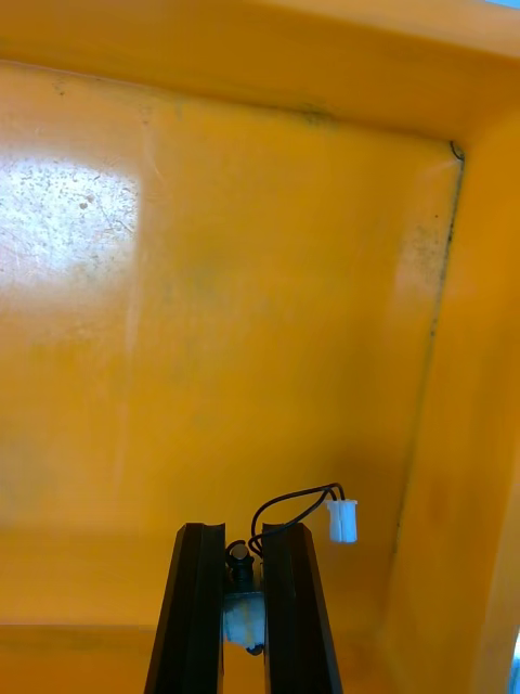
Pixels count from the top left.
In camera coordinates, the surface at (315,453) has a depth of 222 mm.
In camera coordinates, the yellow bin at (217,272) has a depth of 207 mm.
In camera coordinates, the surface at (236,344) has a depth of 212 mm.
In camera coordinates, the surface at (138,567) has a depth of 219 mm.
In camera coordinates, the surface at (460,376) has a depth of 199 mm.
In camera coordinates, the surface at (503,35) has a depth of 153 mm.
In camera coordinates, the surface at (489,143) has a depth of 196 mm.
